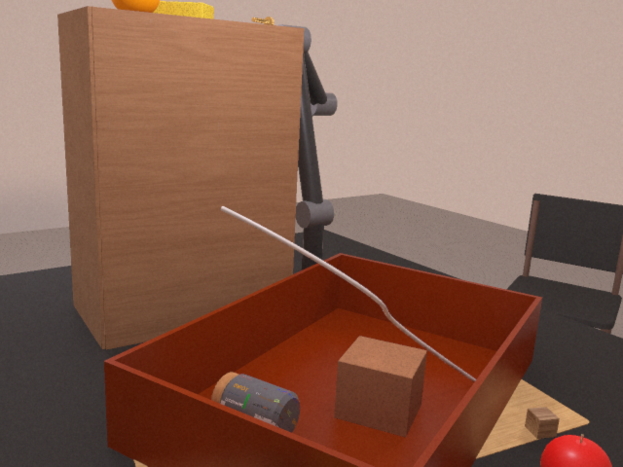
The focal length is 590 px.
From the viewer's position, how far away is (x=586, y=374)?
101.9 cm

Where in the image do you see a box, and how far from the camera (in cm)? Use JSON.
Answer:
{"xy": [380, 385], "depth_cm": 80.3}

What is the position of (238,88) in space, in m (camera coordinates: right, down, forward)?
(-0.127, -0.252, 1.031)

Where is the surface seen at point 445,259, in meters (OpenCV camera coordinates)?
(1.033, 0.199, 4.591)

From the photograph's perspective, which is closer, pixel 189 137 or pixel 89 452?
pixel 89 452

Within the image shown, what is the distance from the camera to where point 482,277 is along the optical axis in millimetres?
4197

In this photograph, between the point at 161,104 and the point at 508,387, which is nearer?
the point at 508,387

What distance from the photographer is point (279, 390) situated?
77.7 centimetres

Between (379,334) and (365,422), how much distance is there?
31.7cm

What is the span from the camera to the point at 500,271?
171.31 inches

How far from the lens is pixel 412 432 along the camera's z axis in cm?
81.8

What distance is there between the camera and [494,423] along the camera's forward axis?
84.0 cm

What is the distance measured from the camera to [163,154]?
0.987 meters

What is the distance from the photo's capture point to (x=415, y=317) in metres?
1.155

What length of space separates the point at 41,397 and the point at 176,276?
294 mm

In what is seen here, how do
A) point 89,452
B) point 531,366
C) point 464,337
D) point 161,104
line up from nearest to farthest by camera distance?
point 89,452 < point 161,104 < point 531,366 < point 464,337

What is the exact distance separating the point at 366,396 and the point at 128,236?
47.2 centimetres

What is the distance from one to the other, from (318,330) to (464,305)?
276 mm
